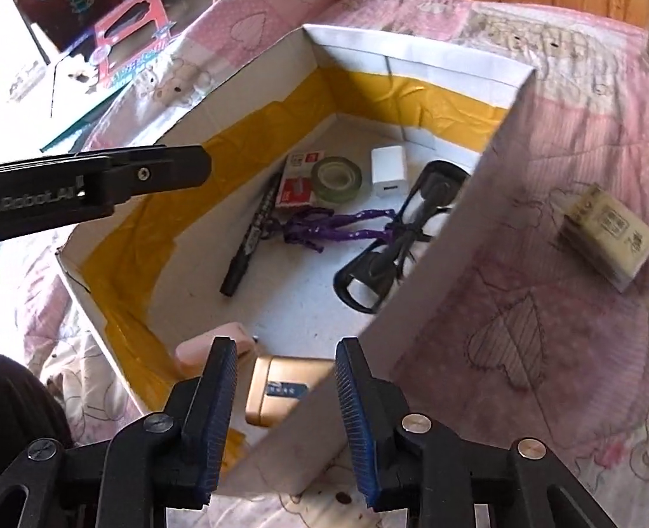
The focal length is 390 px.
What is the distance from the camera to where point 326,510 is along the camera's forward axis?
0.221 meters

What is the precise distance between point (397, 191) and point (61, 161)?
0.943 ft

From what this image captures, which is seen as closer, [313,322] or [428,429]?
[428,429]

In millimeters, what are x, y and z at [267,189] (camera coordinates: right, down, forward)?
(-56, -73, 378)

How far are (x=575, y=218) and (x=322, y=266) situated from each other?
210mm

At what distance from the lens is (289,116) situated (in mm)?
370

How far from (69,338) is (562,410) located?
46.8 cm

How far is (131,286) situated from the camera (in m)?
0.317

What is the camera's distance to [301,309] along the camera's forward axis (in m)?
0.310

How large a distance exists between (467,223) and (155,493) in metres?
0.192

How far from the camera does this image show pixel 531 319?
252 millimetres

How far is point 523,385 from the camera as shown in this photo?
0.755 feet

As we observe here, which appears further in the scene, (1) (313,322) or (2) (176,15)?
(2) (176,15)

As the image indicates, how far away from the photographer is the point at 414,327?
21.3cm

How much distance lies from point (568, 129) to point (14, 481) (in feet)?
1.485

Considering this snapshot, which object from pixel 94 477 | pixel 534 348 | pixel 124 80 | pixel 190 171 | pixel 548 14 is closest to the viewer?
pixel 94 477

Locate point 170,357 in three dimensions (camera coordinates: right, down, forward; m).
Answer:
(-0.127, 0.080, 0.304)

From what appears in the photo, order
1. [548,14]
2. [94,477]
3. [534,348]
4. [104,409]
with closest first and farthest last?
[94,477] < [534,348] < [104,409] < [548,14]

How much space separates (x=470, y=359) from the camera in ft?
0.825

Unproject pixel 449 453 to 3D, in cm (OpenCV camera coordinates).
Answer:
(2.7, 3.9, 7.2)

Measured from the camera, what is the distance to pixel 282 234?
348mm

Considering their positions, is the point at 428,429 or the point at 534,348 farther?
the point at 534,348

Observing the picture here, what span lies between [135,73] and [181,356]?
1.747ft
